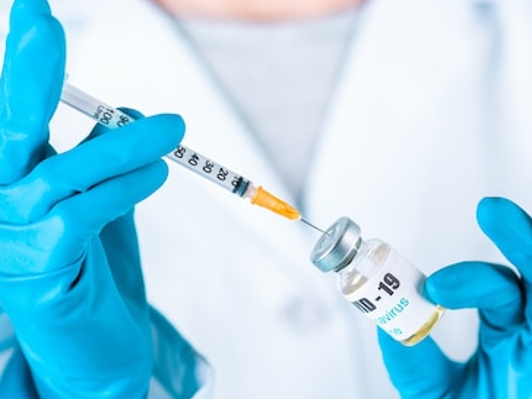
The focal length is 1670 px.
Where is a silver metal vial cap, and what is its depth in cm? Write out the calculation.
Location: (336, 246)
Opposite edges: (317, 268), (355, 224)
Size in the image = sqrt((355 - 317)**2 + (268 - 224)**2) = 58 px
Physical size ~ 2.2 cm
Distance from the camera = focal length * physical size / size in the image = 1670 * 2.2 / 58 = 63.3 cm
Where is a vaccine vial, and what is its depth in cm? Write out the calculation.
Location: (377, 281)
Opposite edges: (325, 231), (428, 332)
Size in the image = sqrt((428 - 325)**2 + (332 - 231)**2) = 144 px
Physical size ~ 5.6 cm
Distance from the camera = focal length * physical size / size in the image = 1670 * 5.6 / 144 = 64.9 cm
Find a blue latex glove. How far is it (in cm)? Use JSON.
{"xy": [65, 244], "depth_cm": 63.8}
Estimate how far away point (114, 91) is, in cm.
83.8
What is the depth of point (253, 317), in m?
0.814
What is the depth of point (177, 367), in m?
0.750
